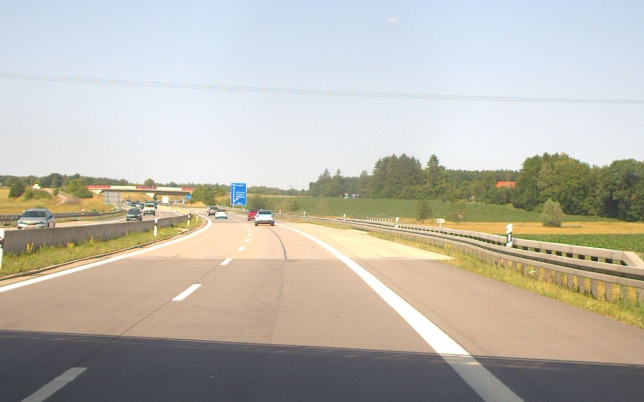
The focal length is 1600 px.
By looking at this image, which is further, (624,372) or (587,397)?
(624,372)

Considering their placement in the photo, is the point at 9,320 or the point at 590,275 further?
the point at 590,275

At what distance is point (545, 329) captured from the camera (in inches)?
817

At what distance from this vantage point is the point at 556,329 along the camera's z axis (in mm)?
20722

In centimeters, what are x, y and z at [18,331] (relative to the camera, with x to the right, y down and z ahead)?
(-377, 161, 1990)

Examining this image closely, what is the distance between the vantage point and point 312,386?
14.1m

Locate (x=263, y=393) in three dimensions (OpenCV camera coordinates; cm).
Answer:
(-49, 161, 1345)

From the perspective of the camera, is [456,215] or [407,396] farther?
[456,215]

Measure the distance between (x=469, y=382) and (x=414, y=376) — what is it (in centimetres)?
69

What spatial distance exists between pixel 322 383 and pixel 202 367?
1.80m

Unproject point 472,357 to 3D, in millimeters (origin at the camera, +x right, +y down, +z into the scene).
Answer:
(1579, 1629, 16737)

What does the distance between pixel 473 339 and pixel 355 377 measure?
454 centimetres

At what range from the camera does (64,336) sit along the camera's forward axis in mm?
19194

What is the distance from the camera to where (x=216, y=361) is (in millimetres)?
16320

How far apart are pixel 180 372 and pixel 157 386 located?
3.94 feet

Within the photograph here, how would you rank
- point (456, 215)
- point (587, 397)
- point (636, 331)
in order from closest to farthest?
point (587, 397) → point (636, 331) → point (456, 215)

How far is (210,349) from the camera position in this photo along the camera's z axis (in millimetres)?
17670

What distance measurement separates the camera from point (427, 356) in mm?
16817

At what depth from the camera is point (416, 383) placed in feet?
46.8

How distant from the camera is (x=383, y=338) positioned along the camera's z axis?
746 inches

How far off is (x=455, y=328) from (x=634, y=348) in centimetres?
349

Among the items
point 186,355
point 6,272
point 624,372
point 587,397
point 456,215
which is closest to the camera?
point 587,397

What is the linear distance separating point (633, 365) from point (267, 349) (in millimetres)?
4090
